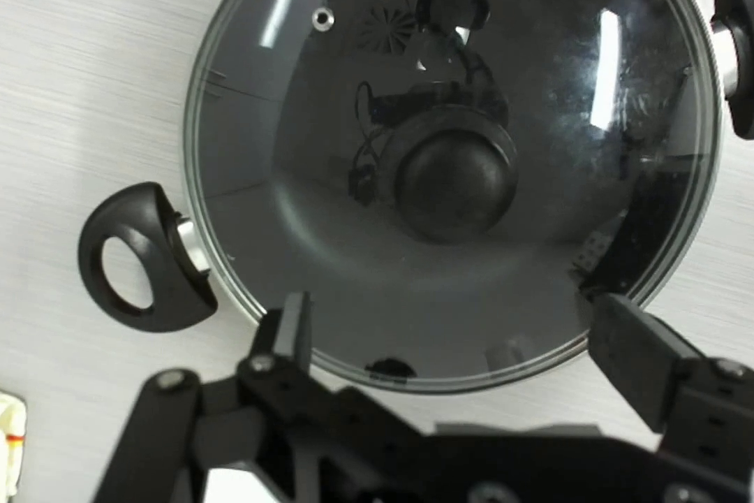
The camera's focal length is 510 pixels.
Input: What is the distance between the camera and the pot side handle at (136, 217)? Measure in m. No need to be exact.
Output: 0.27
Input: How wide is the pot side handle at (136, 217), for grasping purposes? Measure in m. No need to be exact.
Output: 0.06
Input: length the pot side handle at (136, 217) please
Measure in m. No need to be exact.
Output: 0.08
